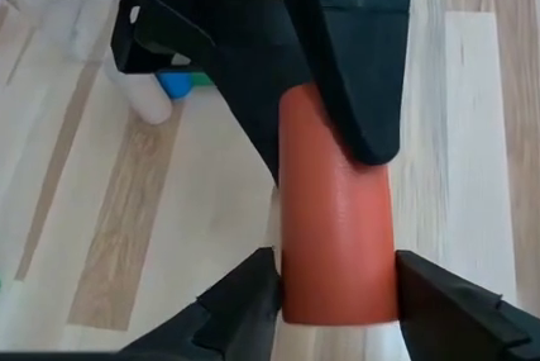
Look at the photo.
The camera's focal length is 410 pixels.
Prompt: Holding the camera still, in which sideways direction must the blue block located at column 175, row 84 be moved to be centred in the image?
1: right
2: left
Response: 1

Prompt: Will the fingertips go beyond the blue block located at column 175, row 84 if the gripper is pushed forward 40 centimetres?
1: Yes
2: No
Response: 1

